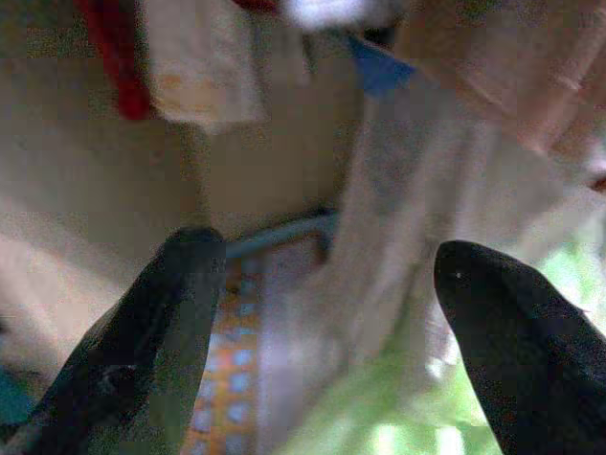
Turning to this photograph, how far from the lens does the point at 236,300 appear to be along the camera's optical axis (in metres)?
0.521

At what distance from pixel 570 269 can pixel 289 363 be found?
1.045ft

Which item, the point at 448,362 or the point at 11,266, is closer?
the point at 448,362

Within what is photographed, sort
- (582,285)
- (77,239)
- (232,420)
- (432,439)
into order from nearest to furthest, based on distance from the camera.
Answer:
(582,285) < (432,439) < (77,239) < (232,420)

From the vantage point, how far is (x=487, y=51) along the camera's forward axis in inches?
4.31

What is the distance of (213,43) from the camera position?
34.7cm

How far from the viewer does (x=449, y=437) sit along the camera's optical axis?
219 millimetres

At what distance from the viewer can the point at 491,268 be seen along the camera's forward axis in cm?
7.9

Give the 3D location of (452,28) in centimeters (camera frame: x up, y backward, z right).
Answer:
(6.1, -11.8, 4.6)

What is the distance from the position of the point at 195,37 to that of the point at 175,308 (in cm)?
33.4

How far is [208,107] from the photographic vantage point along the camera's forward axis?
0.366 meters

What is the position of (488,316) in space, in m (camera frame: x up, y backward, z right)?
(-0.018, -0.078, 0.037)

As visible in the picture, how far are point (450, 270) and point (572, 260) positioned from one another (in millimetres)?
112

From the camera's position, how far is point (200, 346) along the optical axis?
8.2 centimetres

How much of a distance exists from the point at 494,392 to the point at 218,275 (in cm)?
6.6

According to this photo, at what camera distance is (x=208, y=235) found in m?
0.093

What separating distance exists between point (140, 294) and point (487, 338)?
6.8 cm

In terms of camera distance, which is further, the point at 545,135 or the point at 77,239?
the point at 77,239

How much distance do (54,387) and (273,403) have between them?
384 millimetres

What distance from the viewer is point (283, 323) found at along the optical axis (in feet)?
1.546

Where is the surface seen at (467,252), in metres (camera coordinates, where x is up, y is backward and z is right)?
(-0.006, -0.089, 0.038)

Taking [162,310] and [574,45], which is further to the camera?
[574,45]

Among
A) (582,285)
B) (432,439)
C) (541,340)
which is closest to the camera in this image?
(541,340)
